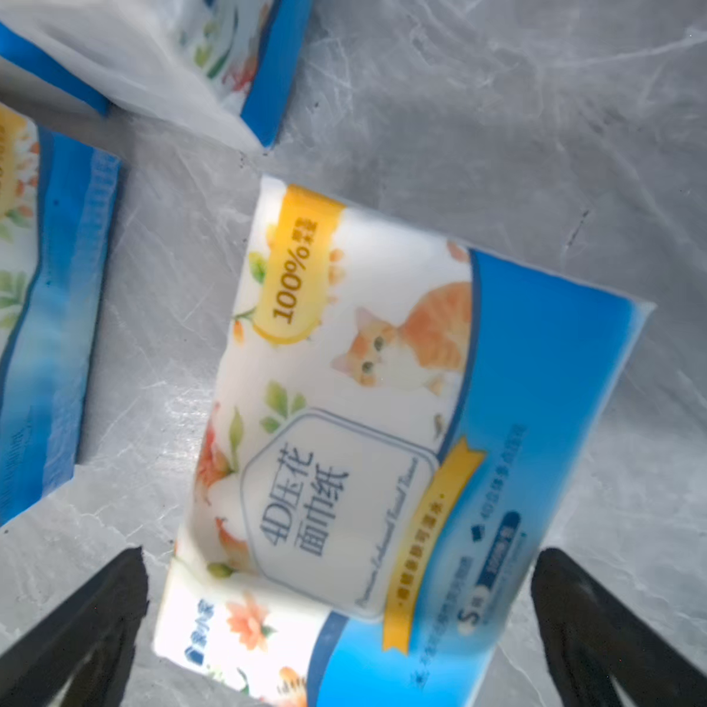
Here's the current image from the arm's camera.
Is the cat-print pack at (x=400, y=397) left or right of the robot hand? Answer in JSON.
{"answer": "right"}
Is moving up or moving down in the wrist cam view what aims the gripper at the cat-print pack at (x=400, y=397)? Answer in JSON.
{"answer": "up"}
